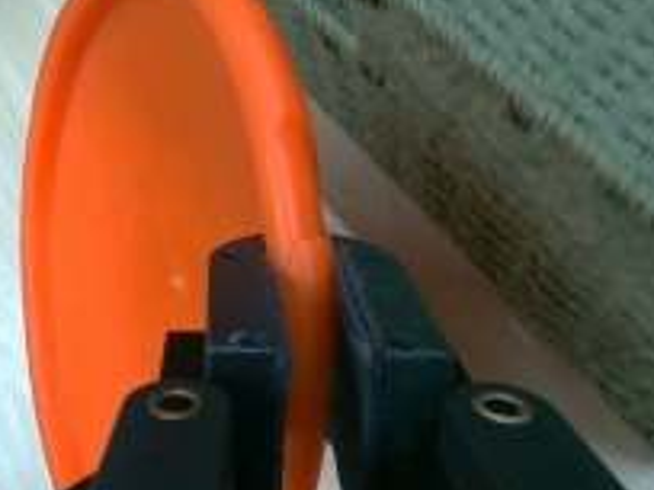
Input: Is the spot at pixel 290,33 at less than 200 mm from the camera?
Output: no
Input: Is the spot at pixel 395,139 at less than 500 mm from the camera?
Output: yes
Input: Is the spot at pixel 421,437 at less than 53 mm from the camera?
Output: no
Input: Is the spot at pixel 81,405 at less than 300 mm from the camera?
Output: yes
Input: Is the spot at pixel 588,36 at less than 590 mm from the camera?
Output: yes
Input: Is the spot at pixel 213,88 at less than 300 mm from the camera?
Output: yes
